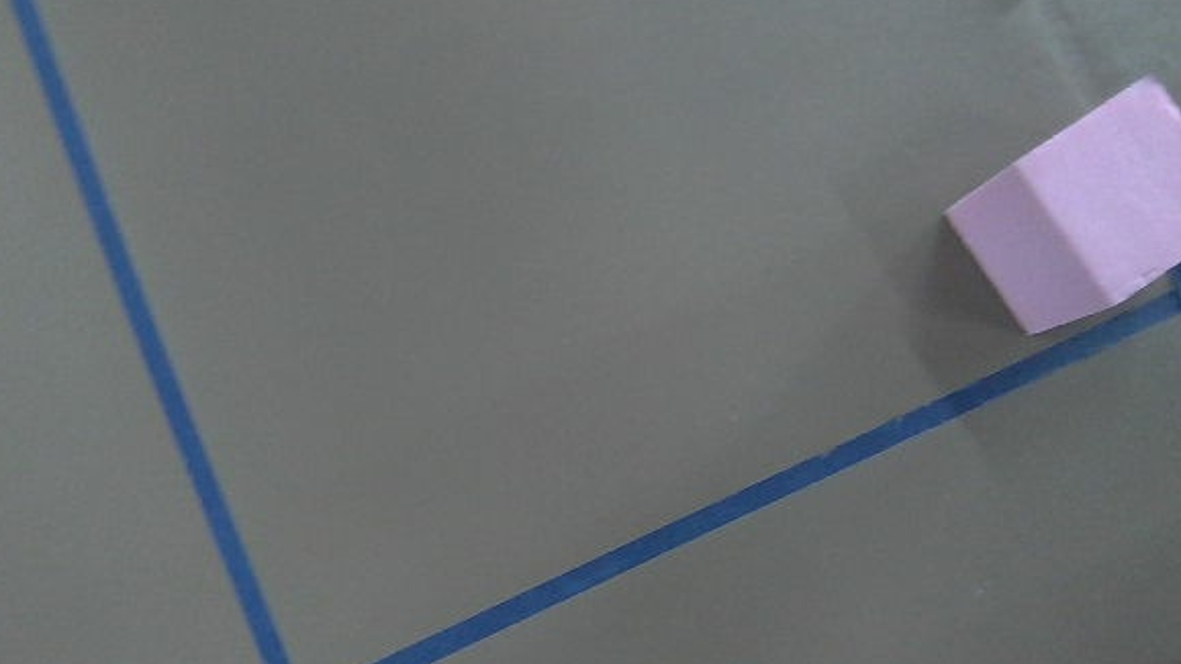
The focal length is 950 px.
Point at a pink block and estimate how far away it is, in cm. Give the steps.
Position in the image: (1075, 227)
Edges: (1048, 141), (1144, 284)
Apparent size = sqrt((1144 - 1048)^2 + (284 - 141)^2) = 172 px
Physical size: about 6.0 cm
Distance = focal length * physical size / apparent size = 950 * 6.0 / 172 = 33.1 cm
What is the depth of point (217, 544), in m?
0.386
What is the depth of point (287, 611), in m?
0.383
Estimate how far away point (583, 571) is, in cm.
38.3
